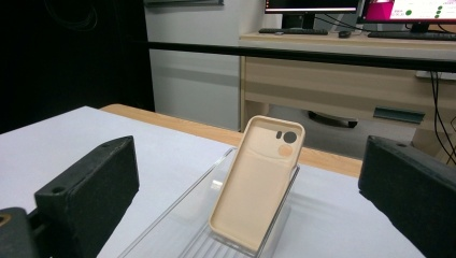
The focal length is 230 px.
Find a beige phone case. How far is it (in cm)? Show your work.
Location: (257, 181)
Edges: (232, 240), (282, 120)
Apparent size = √((282 − 232)² + (240 − 120)²) = 130 px
Physical size ≈ 16.6 cm
Depth = focal length × physical size / apparent size = 230 × 16.6 / 130 = 29.4 cm
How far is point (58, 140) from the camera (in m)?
0.513
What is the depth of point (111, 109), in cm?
72.6
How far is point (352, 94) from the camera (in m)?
1.288
